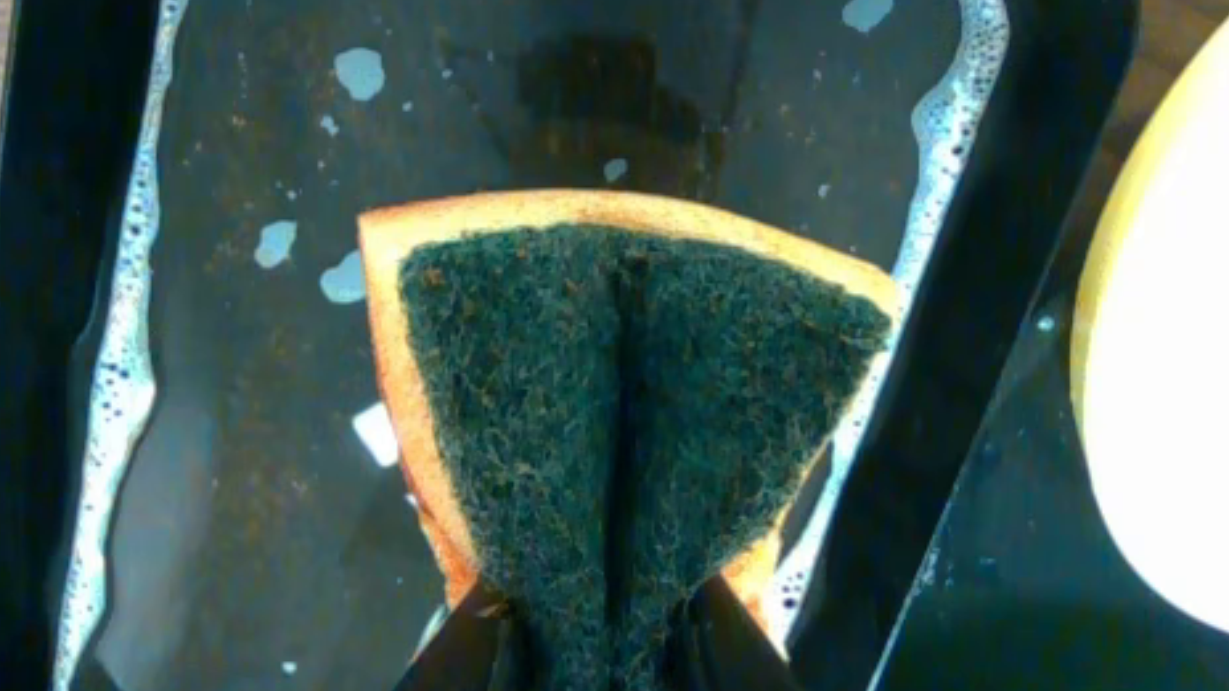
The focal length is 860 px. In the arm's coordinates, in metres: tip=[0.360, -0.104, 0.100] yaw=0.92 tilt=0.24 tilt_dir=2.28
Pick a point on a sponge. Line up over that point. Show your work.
Sponge: pixel (634, 398)
Where the gripper would land: (593, 597)
Error right in the picture ≈ 0.004 m
Error up in the picture ≈ 0.024 m
Picture right, in the arm's axes = (cos(yaw), sin(yaw)) = (cos(0.92), sin(0.92)) = (0.606, 0.796)
Picture up, in the arm's axes = (-sin(yaw), cos(yaw)) = (-0.796, 0.606)
Move = error right · picture right + error up · picture up = 0.004 · (0.606, 0.796) + 0.024 · (-0.796, 0.606) = (-0.017, 0.018) m
Goal = tip + move = (0.360, -0.104) + (-0.017, 0.018) = (0.343, -0.086) m
Distance to move = √((-0.017)² + 0.018²) = 0.025 m
Lined up before the move (within 0.02 m)? 0.025 ≥ 0.02, so no
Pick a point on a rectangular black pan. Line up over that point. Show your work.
Rectangular black pan: pixel (279, 133)
Where the gripper would land: (593, 597)
Error right in the picture ≈ -0.063 m
Error up in the picture ≈ 0.046 m
Picture right, in the arm's axes = (cos(yaw), sin(yaw)) = (cos(0.92), sin(0.92)) = (0.606, 0.796)
Picture up, in the arm's axes = (-sin(yaw), cos(yaw)) = (-0.796, 0.606)
Move = error right · picture right + error up · picture up = -0.063 · (0.606, 0.796) + 0.046 · (-0.796, 0.606) = (-0.075, -0.022) m
Goal = tip + move = (0.360, -0.104) + (-0.075, -0.022) = (0.285, -0.126) m
Distance to move = √((-0.075)² + (-0.022)²) = 0.078 m
Lined up before the move (within 0.02 m)? 0.078 ≥ 0.02, so no
